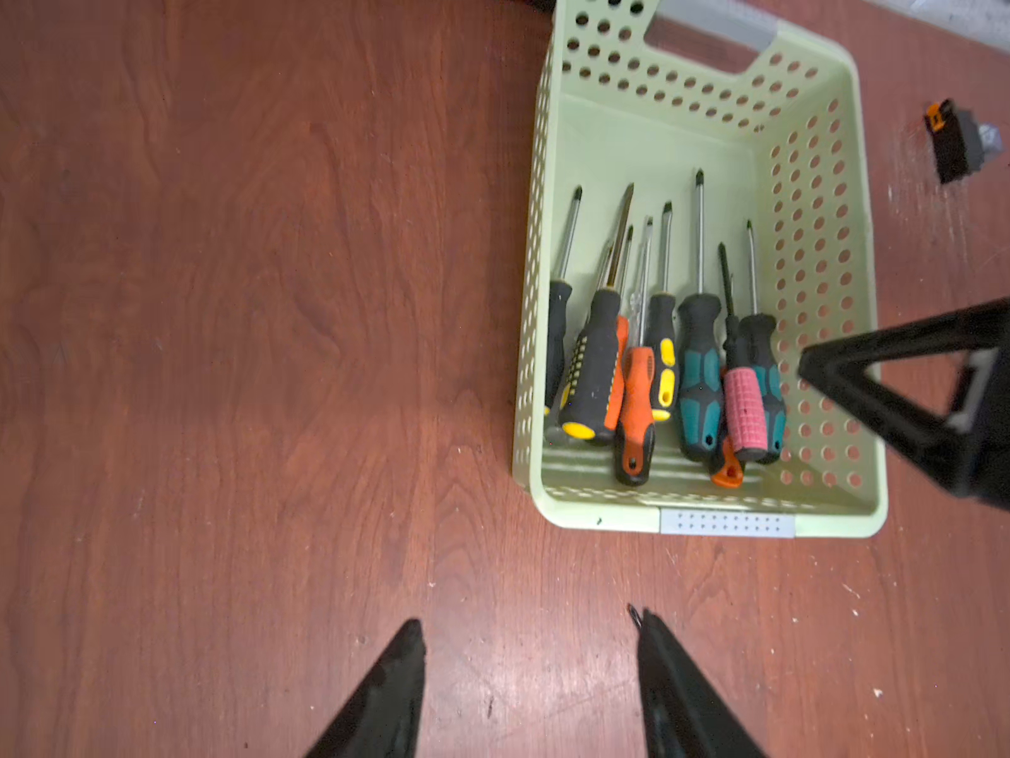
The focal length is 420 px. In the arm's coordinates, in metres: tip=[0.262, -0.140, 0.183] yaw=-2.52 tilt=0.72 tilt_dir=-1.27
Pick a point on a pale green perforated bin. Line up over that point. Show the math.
Pale green perforated bin: at (639, 114)
Spot straight below the gripper: (462, 532)
Offset right in the picture ≈ 0.129 m
Offset up in the picture ≈ 0.296 m
Picture right, in the arm's axes = (cos(yaw), sin(yaw)) = (cos(-2.52), sin(-2.52)) = (-0.813, -0.582)
Picture up, in the arm's axes = (-sin(yaw), cos(yaw)) = (0.582, -0.813)
Move = offset right × picture right + offset up × picture up = 0.129 × (-0.813, -0.582) + 0.296 × (0.582, -0.813) = (0.067, -0.316) m
Goal = tip + move = (0.262, -0.140) + (0.067, -0.316) = (0.329, -0.456) m
Distance to move = √(0.067² + (-0.316)²) = 0.323 m
Lined up already (within 0.02 m)? 0.323 ≥ 0.02, so no
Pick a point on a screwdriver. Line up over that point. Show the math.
Screwdriver: at (702, 306)
Spot straight below the gripper: (462, 532)
Offset right in the picture ≈ 0.165 m
Offset up in the picture ≈ 0.144 m
Picture right, in the arm's axes = (cos(yaw), sin(yaw)) = (cos(-2.52), sin(-2.52)) = (-0.813, -0.582)
Picture up, in the arm's axes = (-sin(yaw), cos(yaw)) = (0.582, -0.813)
Move = offset right × picture right + offset up × picture up = 0.165 × (-0.813, -0.582) + 0.144 × (0.582, -0.813) = (-0.050, -0.213) m
Goal = tip + move = (0.262, -0.140) + (-0.050, -0.213) = (0.212, -0.353) m
Distance to move = √((-0.050)² + (-0.213)²) = 0.219 m
Lined up already (within 0.02 m)? 0.219 ≥ 0.02, so no
